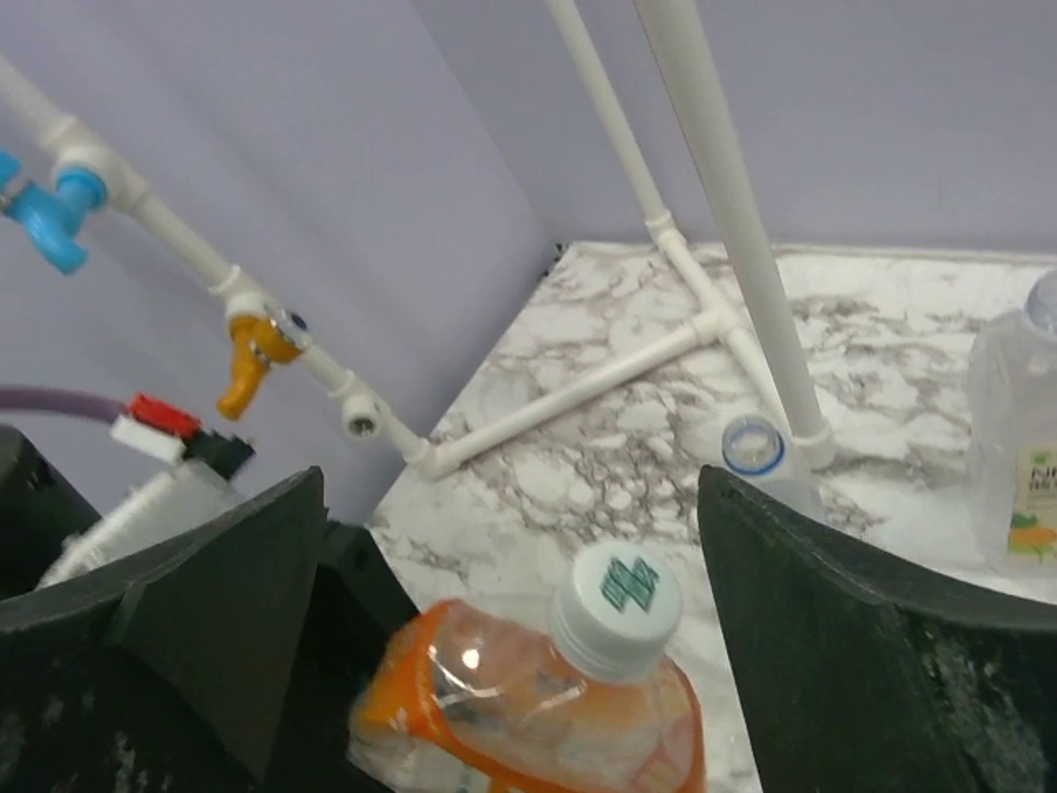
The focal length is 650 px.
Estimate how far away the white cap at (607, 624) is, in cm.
16.6
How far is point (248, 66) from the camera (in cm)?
62.4
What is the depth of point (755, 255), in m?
0.388
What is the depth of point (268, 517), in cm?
11.9
